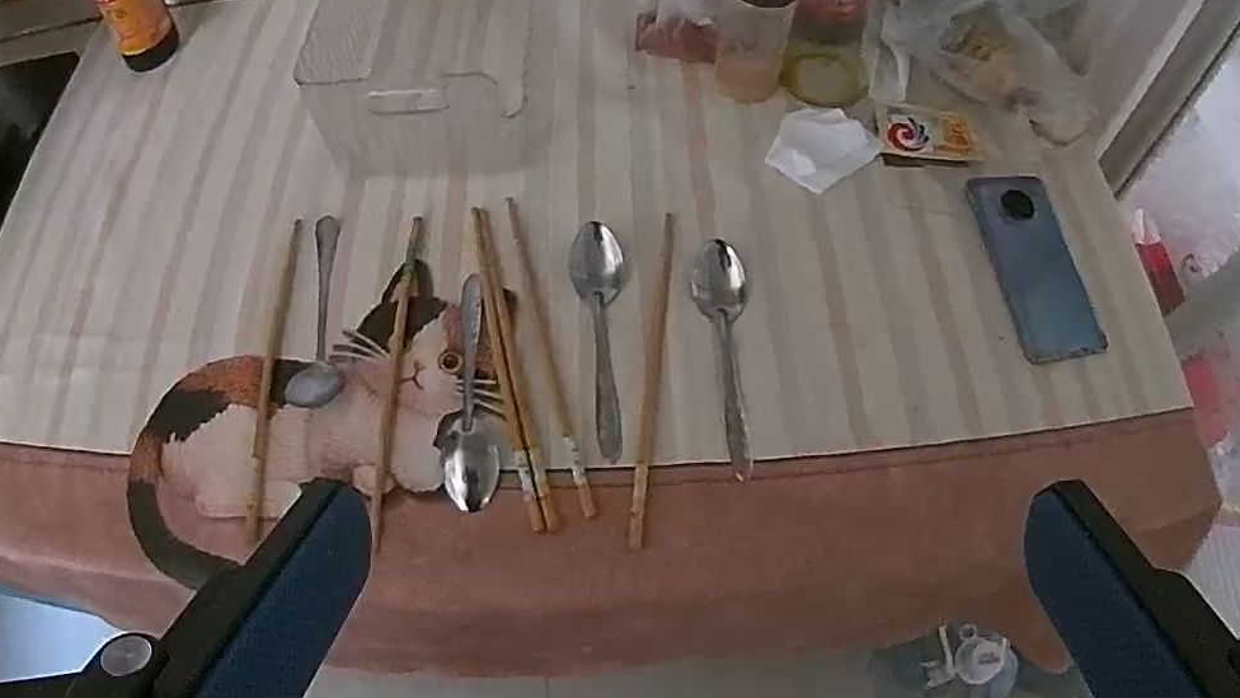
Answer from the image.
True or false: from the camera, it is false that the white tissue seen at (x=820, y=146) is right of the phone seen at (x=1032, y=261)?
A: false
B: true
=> B
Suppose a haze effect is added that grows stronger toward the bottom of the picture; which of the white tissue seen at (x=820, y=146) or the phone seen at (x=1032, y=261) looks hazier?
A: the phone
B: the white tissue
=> A
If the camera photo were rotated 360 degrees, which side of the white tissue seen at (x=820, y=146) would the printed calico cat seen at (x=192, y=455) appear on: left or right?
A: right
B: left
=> B
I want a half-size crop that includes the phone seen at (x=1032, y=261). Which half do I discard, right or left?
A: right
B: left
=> B
